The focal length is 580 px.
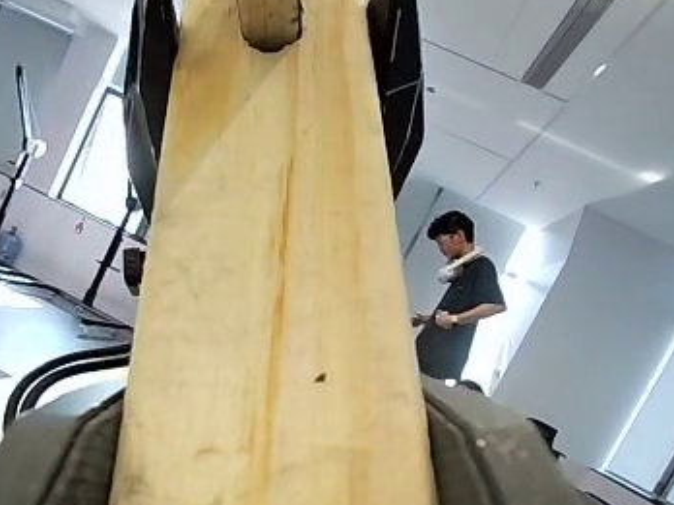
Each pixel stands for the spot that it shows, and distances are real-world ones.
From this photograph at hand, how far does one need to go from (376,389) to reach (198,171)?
51mm

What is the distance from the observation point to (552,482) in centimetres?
6.3

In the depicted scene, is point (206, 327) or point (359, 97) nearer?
point (206, 327)

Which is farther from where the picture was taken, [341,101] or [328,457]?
[341,101]

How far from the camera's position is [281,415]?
0.07 meters

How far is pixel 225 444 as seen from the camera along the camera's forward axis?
0.07 meters

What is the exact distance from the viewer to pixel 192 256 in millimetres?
92

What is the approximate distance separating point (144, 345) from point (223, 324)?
1.2 centimetres

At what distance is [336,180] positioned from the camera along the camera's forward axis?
0.10 metres

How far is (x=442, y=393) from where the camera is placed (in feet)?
0.27

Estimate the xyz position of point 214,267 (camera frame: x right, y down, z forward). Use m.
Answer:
(-0.019, 0.002, 0.090)

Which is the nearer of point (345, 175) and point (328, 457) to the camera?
point (328, 457)

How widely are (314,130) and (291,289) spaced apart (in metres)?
0.03

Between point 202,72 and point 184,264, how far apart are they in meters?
0.04

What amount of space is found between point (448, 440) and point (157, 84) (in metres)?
0.10

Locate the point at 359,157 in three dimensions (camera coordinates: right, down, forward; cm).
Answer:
(0.4, -1.6, 10.6)

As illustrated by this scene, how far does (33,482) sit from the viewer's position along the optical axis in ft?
0.19

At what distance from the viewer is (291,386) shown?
0.08 metres

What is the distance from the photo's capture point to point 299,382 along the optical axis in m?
0.08

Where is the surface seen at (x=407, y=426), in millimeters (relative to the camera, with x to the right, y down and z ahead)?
(9, 22, 73)

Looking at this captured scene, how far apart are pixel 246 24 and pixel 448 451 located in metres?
0.09
